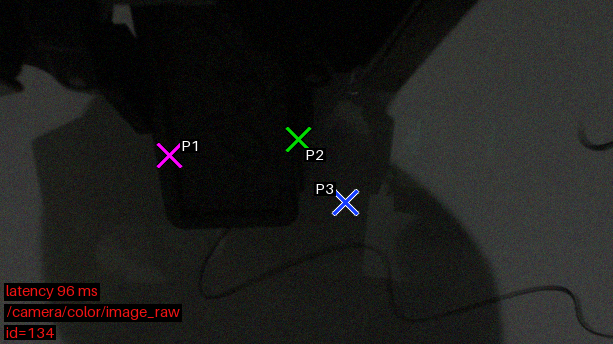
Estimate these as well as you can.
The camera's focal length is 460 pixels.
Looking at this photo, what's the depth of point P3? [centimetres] about 20.5 cm
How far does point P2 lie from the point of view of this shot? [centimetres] about 17.0 cm
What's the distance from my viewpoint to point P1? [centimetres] about 15.4 cm
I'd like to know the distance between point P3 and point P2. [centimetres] about 4.8 cm
